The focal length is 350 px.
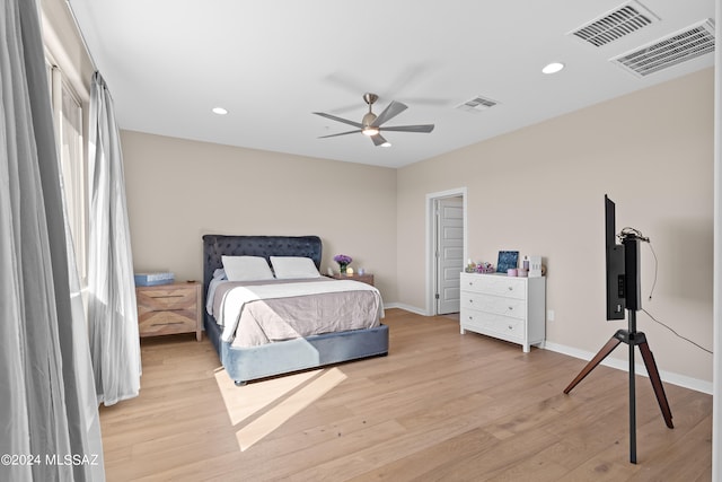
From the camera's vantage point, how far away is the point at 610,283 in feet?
7.55

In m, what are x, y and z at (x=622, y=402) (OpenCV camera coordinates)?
(2.00, 1.24, 2.70)

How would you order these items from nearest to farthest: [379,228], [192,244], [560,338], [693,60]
[693,60] → [560,338] → [192,244] → [379,228]

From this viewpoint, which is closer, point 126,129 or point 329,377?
point 329,377

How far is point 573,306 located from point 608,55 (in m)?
2.43

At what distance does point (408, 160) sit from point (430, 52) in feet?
11.1

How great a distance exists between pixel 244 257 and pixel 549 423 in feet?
12.7

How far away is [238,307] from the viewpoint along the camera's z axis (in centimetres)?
311

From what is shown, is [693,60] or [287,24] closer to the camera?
[287,24]

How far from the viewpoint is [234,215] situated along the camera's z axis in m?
5.12

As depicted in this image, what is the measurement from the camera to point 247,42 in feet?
8.20

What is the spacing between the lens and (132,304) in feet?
9.29

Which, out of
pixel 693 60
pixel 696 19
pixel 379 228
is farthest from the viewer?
pixel 379 228

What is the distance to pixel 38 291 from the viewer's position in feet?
2.85

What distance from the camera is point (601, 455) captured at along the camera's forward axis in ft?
6.74

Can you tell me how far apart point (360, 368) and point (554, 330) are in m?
2.28

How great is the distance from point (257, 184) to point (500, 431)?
4.40 m

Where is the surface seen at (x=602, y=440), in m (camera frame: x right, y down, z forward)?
(1.51, 1.25, 2.20)

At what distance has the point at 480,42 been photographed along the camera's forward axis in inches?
98.2

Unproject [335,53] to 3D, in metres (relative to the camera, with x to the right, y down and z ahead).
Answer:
(-0.19, -1.40, 2.64)

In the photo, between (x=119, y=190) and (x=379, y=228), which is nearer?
(x=119, y=190)

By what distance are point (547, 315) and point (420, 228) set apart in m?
2.52

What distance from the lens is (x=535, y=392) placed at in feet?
9.50
